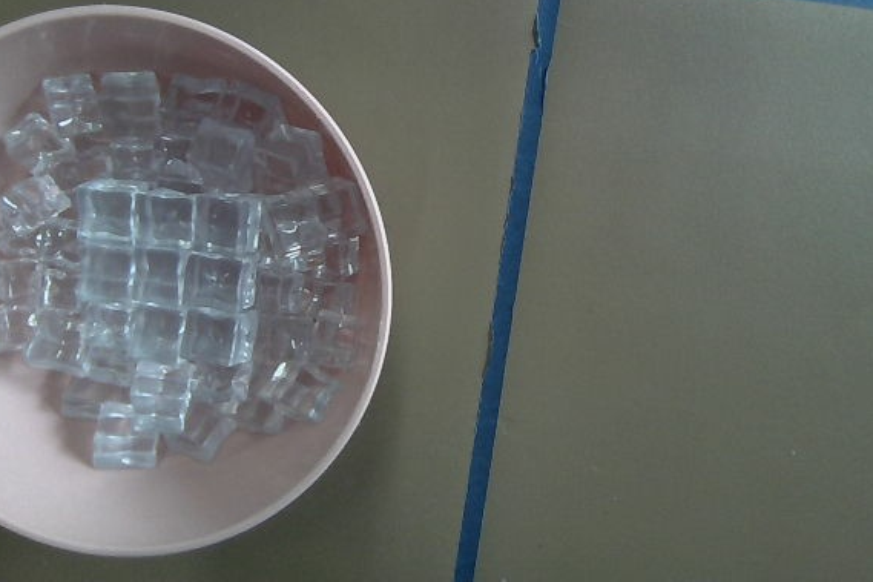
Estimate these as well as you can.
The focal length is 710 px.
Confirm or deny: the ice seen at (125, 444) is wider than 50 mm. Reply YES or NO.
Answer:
NO.
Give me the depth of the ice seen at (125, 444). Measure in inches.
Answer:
Roughly 12.0 in from the viewpoint.
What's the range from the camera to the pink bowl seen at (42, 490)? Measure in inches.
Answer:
The depth is 11.2 in.
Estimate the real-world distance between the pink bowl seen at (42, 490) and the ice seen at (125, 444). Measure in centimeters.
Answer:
~3.3 cm
